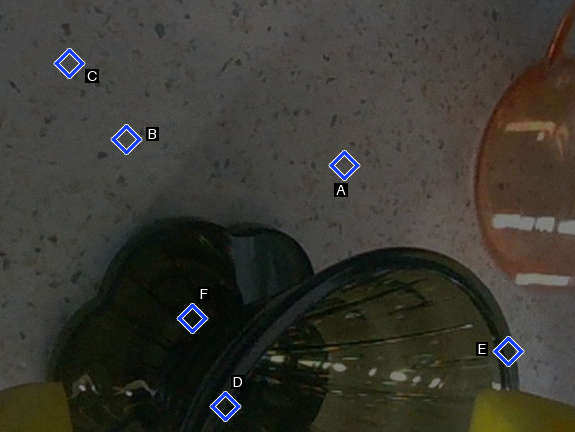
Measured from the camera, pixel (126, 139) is 191 millimetres away.
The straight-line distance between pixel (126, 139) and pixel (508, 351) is 118 millimetres.
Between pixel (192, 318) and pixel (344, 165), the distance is 79 millimetres.
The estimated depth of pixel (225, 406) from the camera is 125 millimetres.
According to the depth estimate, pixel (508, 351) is 178 millimetres from the camera.
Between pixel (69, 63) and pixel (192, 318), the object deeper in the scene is pixel (192, 318).
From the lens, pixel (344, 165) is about 244 millimetres away.
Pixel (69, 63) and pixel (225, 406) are 104 millimetres apart.
